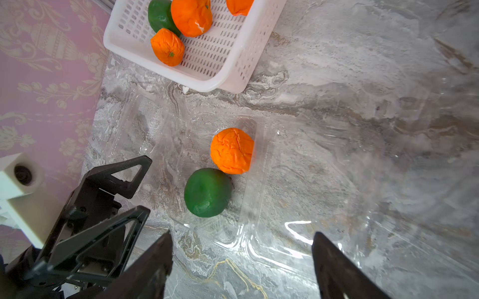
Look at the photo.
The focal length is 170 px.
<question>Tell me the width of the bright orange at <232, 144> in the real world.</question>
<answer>0.060 meters</answer>
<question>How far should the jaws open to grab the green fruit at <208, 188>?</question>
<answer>0.070 meters</answer>
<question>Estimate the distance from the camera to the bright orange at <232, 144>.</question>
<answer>0.233 meters</answer>
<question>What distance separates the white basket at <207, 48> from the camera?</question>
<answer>0.357 meters</answer>
